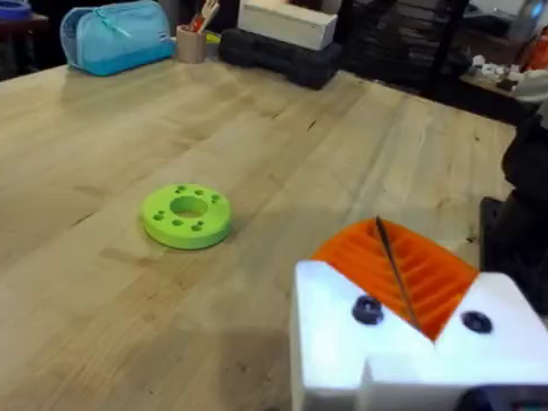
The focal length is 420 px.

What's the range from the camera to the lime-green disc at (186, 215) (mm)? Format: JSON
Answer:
{"result_mm": 433}
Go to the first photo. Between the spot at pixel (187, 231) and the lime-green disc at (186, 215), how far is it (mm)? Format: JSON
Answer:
{"result_mm": 47}
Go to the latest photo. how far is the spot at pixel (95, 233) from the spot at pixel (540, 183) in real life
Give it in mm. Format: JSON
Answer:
{"result_mm": 437}
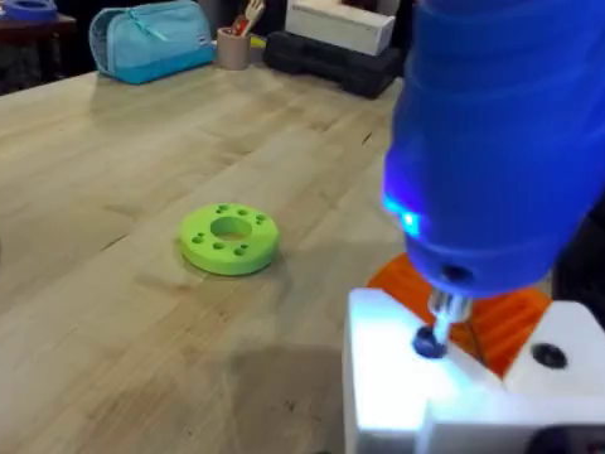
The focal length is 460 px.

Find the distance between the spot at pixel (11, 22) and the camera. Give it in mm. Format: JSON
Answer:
{"result_mm": 1175}
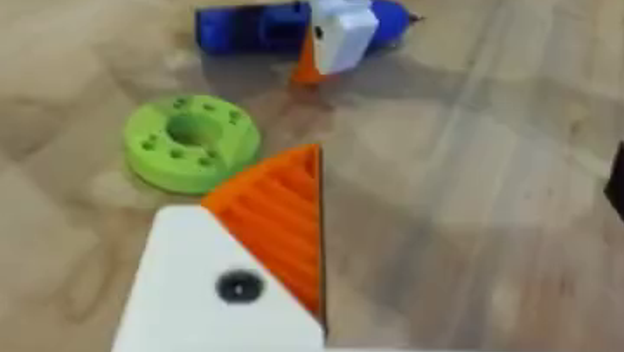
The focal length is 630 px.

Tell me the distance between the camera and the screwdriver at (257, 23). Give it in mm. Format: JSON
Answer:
{"result_mm": 528}
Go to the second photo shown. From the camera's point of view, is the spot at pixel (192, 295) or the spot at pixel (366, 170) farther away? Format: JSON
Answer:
{"result": "spot at pixel (366, 170)"}
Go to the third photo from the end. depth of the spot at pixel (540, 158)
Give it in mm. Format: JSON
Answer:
{"result_mm": 410}
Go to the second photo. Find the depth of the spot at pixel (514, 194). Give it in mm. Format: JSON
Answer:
{"result_mm": 102}
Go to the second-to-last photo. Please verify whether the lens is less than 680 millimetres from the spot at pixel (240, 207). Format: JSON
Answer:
{"result": true}
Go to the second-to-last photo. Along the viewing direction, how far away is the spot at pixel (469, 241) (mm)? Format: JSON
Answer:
{"result_mm": 113}
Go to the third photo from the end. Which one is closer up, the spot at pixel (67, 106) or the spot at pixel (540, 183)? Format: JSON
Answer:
{"result": "spot at pixel (540, 183)"}
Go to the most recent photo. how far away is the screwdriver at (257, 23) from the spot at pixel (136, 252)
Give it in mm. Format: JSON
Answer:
{"result_mm": 246}
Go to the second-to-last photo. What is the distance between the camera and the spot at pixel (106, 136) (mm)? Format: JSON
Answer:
{"result_mm": 570}
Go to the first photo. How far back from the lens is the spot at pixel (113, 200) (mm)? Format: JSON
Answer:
{"result_mm": 439}
